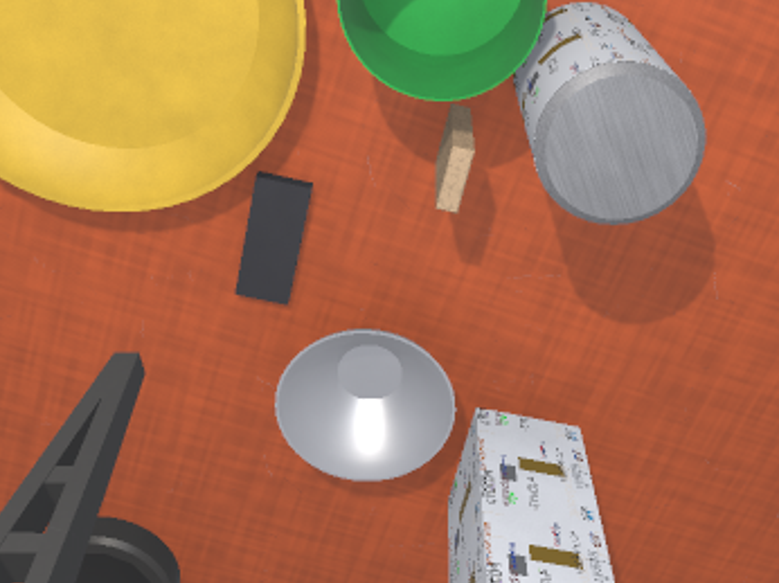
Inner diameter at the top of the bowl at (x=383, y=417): 9.3 centimetres
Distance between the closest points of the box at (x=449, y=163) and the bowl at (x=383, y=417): 8.5 centimetres
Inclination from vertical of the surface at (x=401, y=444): 37 degrees
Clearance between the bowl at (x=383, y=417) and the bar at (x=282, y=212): 2.8 centimetres
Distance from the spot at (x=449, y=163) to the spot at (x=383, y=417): 18.7 centimetres
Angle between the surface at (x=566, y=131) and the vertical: 90 degrees
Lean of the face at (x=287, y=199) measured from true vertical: 90 degrees
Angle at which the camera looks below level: 62 degrees
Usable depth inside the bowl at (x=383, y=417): 3.5 centimetres
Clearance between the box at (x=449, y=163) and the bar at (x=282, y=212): 6.5 centimetres
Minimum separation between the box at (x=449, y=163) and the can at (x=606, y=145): 2.4 centimetres
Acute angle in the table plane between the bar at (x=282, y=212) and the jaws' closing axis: 76 degrees
